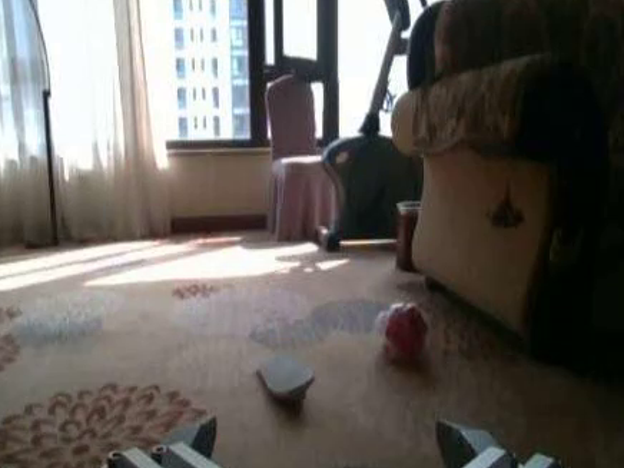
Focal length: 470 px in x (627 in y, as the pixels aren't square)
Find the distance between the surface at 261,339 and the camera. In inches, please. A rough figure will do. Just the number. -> 62
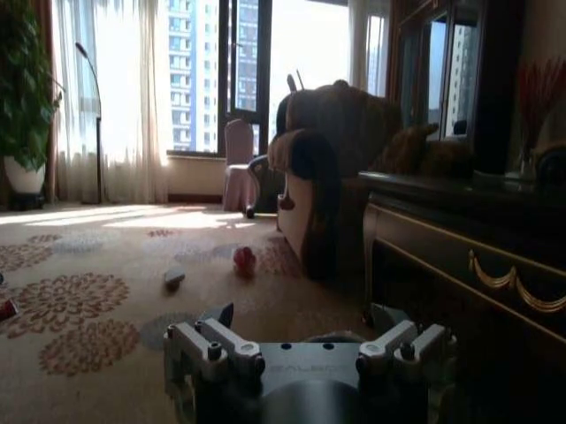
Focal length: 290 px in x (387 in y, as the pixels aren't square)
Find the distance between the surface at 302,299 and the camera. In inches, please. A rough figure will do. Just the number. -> 58
